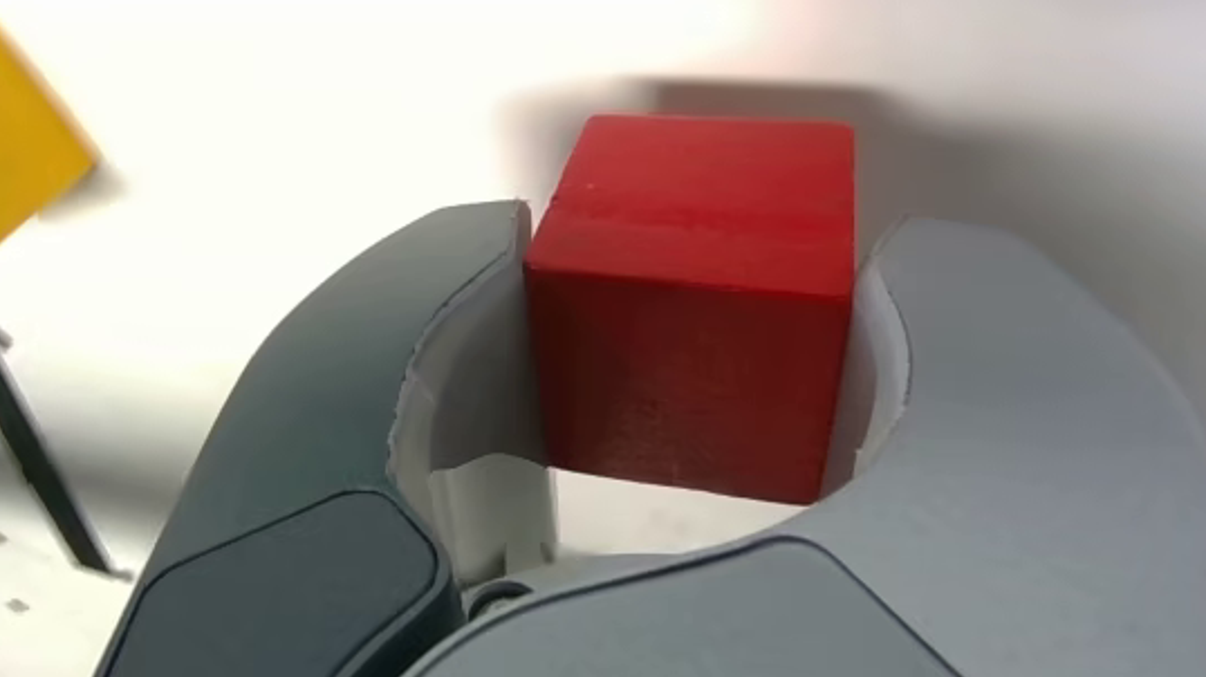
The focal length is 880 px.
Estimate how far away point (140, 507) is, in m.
0.32
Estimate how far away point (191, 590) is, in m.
0.07
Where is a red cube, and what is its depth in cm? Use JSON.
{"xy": [700, 301], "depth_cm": 10.5}
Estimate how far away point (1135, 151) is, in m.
0.14
